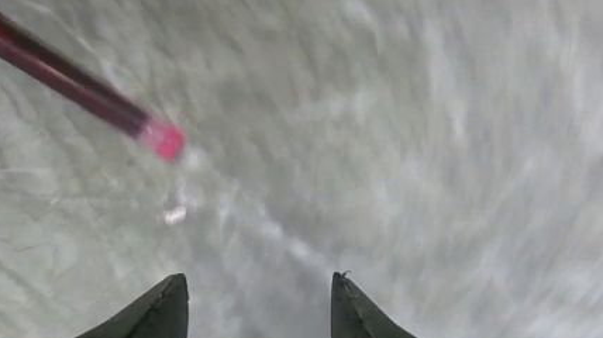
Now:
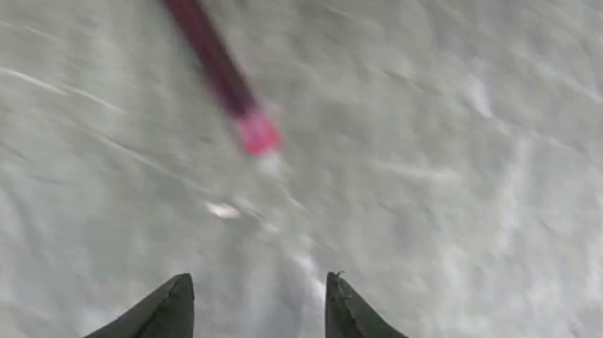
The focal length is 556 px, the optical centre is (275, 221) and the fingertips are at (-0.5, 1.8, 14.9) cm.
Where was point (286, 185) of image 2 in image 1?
[215, 169]
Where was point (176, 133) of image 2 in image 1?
[103, 167]
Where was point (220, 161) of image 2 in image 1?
[148, 174]
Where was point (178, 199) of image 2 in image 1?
[133, 221]
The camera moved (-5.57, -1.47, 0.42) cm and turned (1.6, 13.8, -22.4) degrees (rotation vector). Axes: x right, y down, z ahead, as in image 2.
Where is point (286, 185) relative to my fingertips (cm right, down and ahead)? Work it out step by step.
Same point in image 1: (215, 169)
Lens distortion: small
Without the rotation = (215, 169) rotated by (-1.6, -13.8, 22.4) degrees = (100, 135)
Disparity in x = 100 - 286 = -186 px
Pixels from centre = 100 - 275 = -175 px
Depth = (focal length * move right - pixels from centre * move ahead) / disparity = (556 * (-5.57) - (-175) * 0.42) / (-186) = (-3096.92 - (-73.5)) / (-186) = -3023.42 / (-186) = 16.3 cm
Right of the camera = (x - centre x) * depth / focal length = (286 - 275) * 16.3 / 556 = 0.3 cm
Down from the camera = (y - centre y) * depth / focal length = (185 - 221) * 16.3 / 556 = -1.1 cm
Offset = (right, down, depth) - fingertips = (0.3, -1.1, 16.3) - (-0.5, 1.8, 14.9) = (0.8, -2.9, 1.4) cm
Between the fingers? no
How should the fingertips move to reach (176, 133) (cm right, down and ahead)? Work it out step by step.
Same point in image 1: (103, 167)
Lens distortion: small
Without the rotation = (103, 167) rotated by (-1.6, -13.8, 22.4) degrees = (-18, 82)
Disparity in x = -18 - 176 = -194 px
Pixels from centre = -18 - 275 = -293 px
Depth = (focal length * move right - pixels from centre * move ahead) / disparity = (556 * (-5.57) - (-293) * 0.42) / (-194) = (-3096.92 - (-123.06)) / (-194) = -2973.86 / (-194) = 15.3 cm
Right of the camera = (x - centre x) * depth / focal length = (176 - 275) * 15.3 / 556 = -2.7 cm
Down from the camera = (y - centre y) * depth / focal length = (133 - 221) * 15.3 / 556 = -2.4 cm
Offset = (right, down, depth) - fingertips = (-2.7, -2.4, 15.3) - (-0.5, 1.8, 14.9) = (-2.2, -4.2, 0.4) cm
Between the fingers? no
